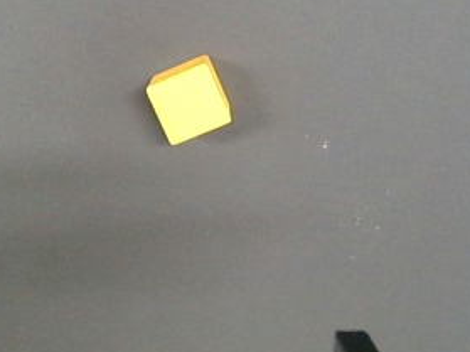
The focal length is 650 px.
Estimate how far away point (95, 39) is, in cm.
53.6
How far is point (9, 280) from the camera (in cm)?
59.5
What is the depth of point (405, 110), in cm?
53.5
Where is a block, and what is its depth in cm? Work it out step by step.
Pixel: (187, 100)
Endpoints: (174, 65), (203, 136)
Span in pixels = sqrt((203 - 174)^2 + (136 - 65)^2) = 77 px
Physical span: about 5.9 cm
Distance = focal length * physical span / span in pixels = 650 * 5.9 / 77 = 49.8 cm
